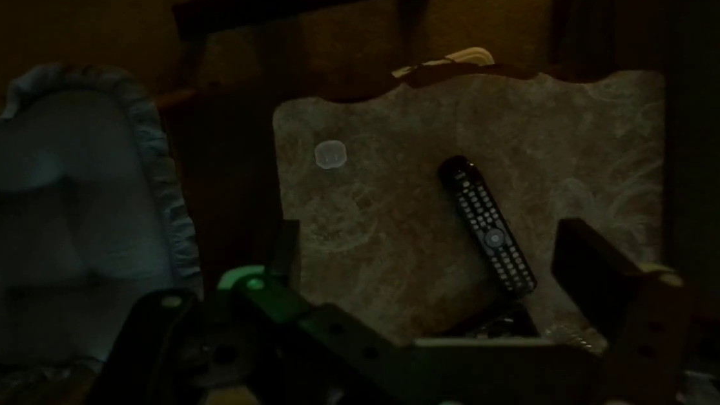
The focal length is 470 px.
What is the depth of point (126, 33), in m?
1.144
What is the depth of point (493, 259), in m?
0.608
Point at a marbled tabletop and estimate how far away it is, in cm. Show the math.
Position in the image: (407, 215)
Edges: (284, 217), (662, 209)
Apparent span = √((662 - 284)² + (217 - 209)²) = 378 px
Physical span ≈ 52.5 cm
Distance = focal length · physical span / apparent span = 470 · 52.5 / 378 = 65.3 cm
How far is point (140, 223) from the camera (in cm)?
73.8
